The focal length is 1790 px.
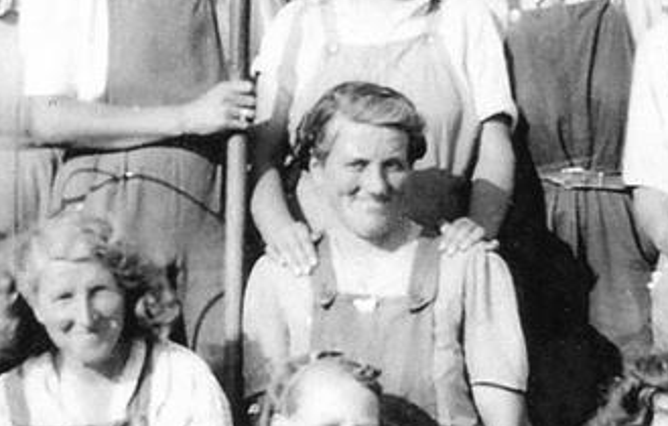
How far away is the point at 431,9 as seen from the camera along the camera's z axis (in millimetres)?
4726

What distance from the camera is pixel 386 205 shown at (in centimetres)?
426

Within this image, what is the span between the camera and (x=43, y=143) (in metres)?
4.69

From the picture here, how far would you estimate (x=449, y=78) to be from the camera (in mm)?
4670

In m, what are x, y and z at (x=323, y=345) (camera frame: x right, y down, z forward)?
(-0.02, 0.32, 4.26)

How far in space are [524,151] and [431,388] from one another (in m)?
0.91

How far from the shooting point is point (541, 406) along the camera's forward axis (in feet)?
15.7

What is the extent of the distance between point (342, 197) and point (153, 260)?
1.75ft

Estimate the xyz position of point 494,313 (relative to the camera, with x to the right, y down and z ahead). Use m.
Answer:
(0.38, 0.24, 4.26)

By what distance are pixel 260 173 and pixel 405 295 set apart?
59 centimetres

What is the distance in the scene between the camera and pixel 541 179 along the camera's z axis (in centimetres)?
489

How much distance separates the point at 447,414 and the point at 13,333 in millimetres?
1058

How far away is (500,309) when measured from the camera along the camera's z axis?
426 cm

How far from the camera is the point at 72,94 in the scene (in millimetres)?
4656

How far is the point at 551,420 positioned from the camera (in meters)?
4.77

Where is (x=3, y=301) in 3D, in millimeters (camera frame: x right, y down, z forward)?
(-795, 212, 4255)

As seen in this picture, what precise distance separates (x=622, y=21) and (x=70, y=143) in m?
1.52

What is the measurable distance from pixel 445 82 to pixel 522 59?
1.03 feet
